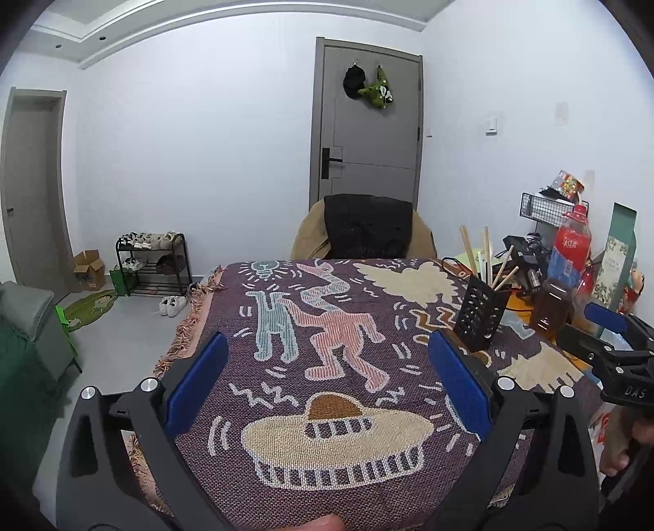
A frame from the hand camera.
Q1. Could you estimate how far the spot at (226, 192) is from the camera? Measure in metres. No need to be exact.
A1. Around 1.72 metres.

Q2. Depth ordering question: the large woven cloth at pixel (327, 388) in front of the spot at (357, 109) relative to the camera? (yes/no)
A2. Yes.

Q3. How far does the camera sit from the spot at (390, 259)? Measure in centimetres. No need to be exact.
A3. Around 77 centimetres.

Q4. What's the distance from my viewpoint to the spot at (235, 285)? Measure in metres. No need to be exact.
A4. Around 0.56 metres.

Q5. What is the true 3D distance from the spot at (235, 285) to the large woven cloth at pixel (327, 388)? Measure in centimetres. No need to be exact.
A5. Around 35 centimetres.

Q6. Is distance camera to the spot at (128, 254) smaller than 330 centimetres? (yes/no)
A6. Yes.

